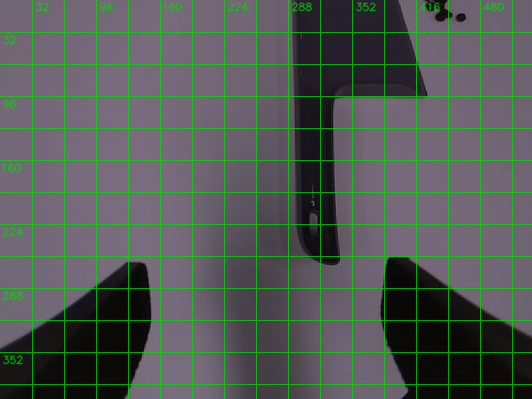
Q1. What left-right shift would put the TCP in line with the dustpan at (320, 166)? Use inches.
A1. 1.8 to the right

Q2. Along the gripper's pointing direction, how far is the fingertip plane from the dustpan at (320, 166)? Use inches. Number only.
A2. 7.5

